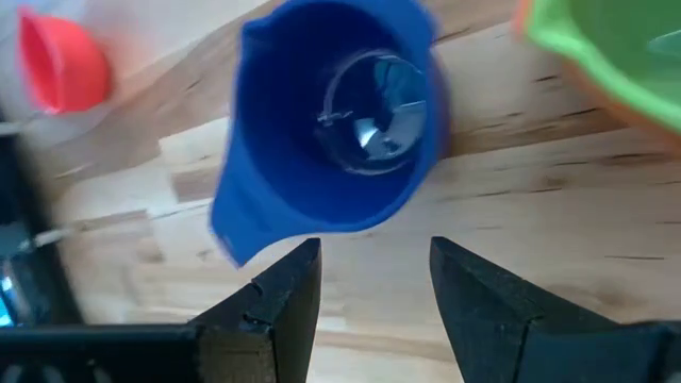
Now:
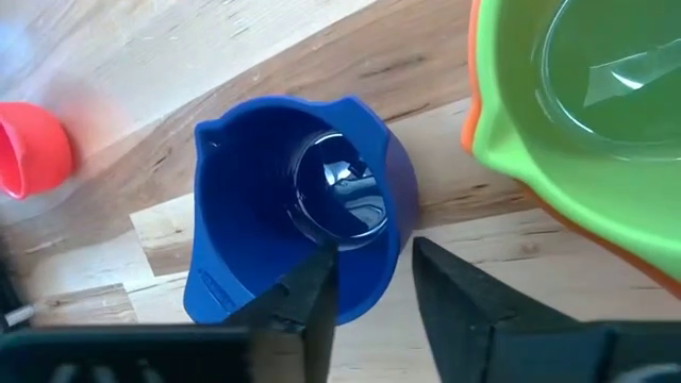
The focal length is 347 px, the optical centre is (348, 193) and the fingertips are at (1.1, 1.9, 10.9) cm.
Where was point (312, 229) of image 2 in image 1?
[340, 153]
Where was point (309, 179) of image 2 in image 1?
[342, 99]
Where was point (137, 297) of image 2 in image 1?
[159, 223]
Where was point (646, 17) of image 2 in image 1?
out of view
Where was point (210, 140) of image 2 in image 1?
[254, 39]
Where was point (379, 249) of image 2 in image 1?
[403, 173]
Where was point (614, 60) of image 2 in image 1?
out of view
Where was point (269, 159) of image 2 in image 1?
[307, 71]
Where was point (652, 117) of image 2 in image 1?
out of view
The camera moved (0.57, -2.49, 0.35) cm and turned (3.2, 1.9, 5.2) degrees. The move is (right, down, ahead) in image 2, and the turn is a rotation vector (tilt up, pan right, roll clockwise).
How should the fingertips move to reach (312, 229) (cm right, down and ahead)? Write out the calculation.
In image 1: (340, 153)
Lens distortion: small
Without the rotation = (340, 153) rotated by (-3.2, -1.9, -5.2) degrees = (326, 174)
Parallax in y = 174 - 229 = -55 px
Pixels from centre = 174 - 193 = -19 px
Depth = (focal length * move down - pixels from centre * move ahead) / parallax = (347 * (-2.49) - (-19) * 0.35) / (-55) = (-864.03 - (-6.65)) / (-55) = -857.38 / (-55) = 15.6 cm
Right of the camera = (x - centre x) * depth / focal length = (312 - 348) * 15.6 / 347 = -1.6 cm
Down from the camera = (y - centre y) * depth / focal length = (229 - 193) * 15.6 / 347 = 1.6 cm
Offset = (right, down, depth) - fingertips = (-1.6, 1.6, 15.6) - (1.1, 1.9, 10.9) = (-2.7, -0.3, 4.7) cm
Between the fingers? no
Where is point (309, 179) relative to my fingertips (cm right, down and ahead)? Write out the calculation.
In image 1: (342, 99)
Lens distortion: small
Without the rotation = (342, 99) rotated by (-3.2, -1.9, -5.2) degrees = (323, 121)
Parallax in y = 121 - 179 = -58 px
Pixels from centre = 121 - 193 = -72 px
Depth = (focal length * move down - pixels from centre * move ahead) / parallax = (347 * (-2.49) - (-72) * 0.35) / (-58) = (-864.03 - (-25.2)) / (-58) = -838.83 / (-58) = 14.5 cm
Right of the camera = (x - centre x) * depth / focal length = (309 - 348) * 14.5 / 347 = -1.6 cm
Down from the camera = (y - centre y) * depth / focal length = (179 - 193) * 14.5 / 347 = -0.6 cm
Offset = (right, down, depth) - fingertips = (-1.6, -0.6, 14.5) - (1.1, 1.9, 10.9) = (-2.7, -2.5, 3.6) cm
Between the fingers? no
